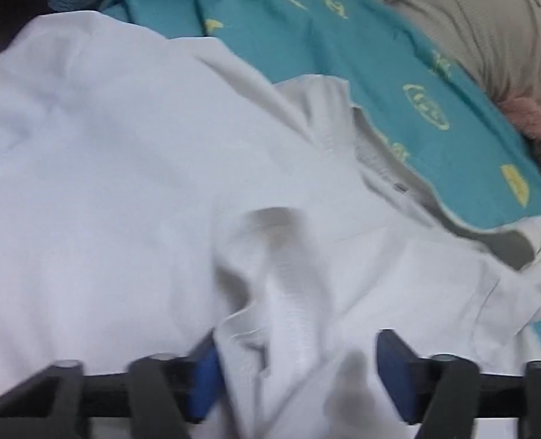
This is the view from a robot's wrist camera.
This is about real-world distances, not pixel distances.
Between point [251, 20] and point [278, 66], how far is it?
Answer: Around 54 mm, point to point.
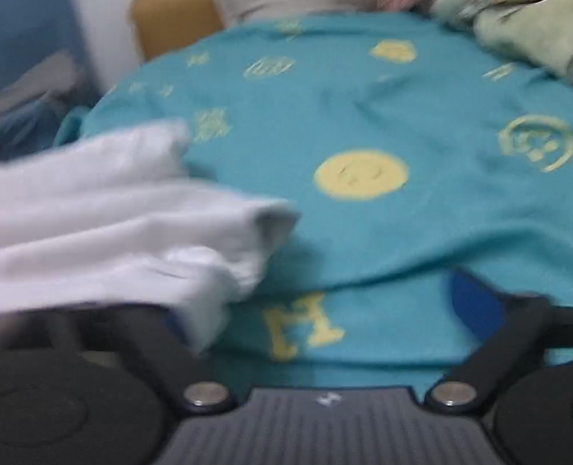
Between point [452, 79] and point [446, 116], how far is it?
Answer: Around 126 mm, point to point.
